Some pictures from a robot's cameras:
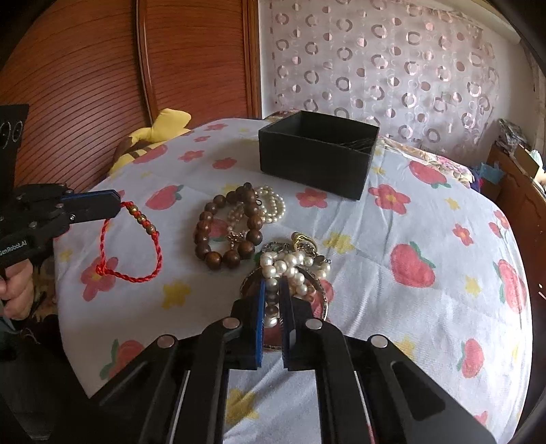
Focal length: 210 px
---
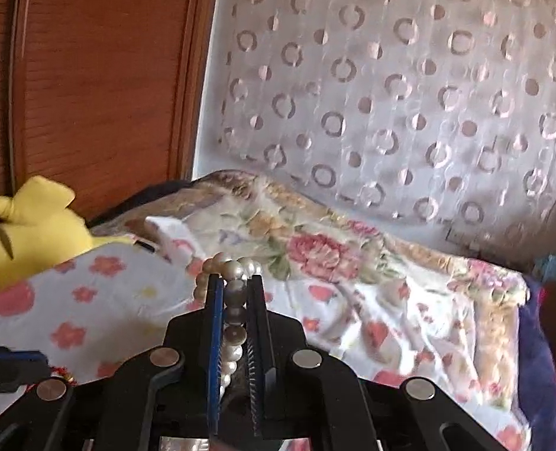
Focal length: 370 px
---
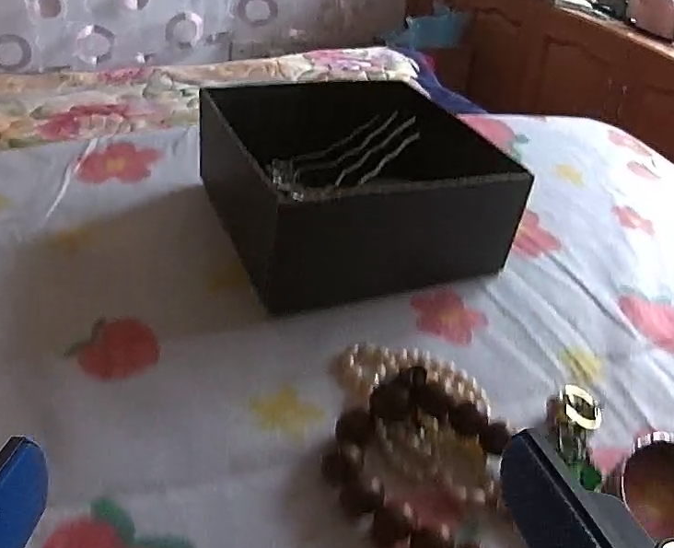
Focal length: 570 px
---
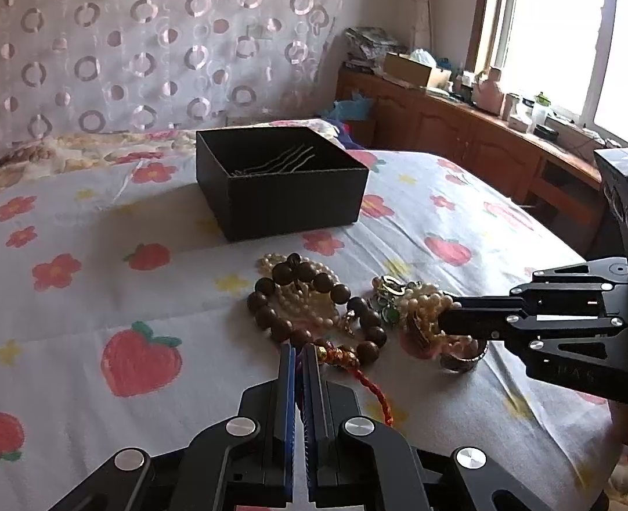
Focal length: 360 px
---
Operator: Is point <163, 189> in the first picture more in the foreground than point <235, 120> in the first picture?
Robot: yes
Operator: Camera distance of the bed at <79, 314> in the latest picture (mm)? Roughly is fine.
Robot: 196 mm
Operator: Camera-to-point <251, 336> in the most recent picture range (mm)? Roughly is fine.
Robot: 209 mm
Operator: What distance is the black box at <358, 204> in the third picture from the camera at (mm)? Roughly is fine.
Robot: 215 mm
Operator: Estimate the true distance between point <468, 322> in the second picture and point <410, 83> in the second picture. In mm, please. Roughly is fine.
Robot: 1359 mm
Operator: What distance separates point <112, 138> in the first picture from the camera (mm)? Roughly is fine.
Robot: 602 mm
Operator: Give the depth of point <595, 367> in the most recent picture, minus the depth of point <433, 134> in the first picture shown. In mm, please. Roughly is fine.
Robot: -1249 mm
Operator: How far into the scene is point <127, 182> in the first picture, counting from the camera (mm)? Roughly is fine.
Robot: 273 mm
